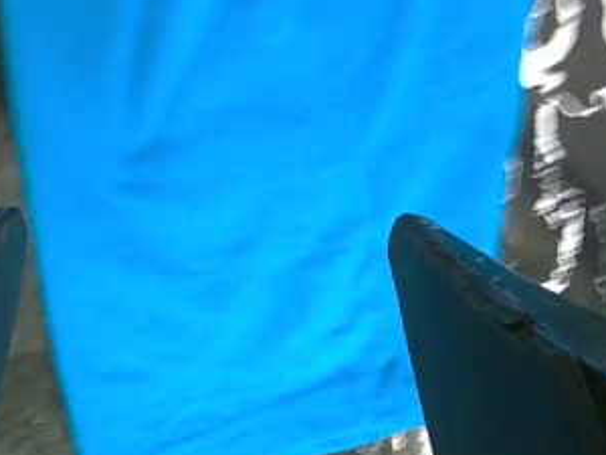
Q: is the camera less than 0.5 m away from pixel (33,371)
A: Yes.
Q: Depth estimate for pixel (407,120), please. (Unit: m) Roughly is fine.
A: ~0.28 m.
Q: Checking: how far is pixel (508,87) from my camera right now in m? Roughly is fine.
A: ~0.30 m.
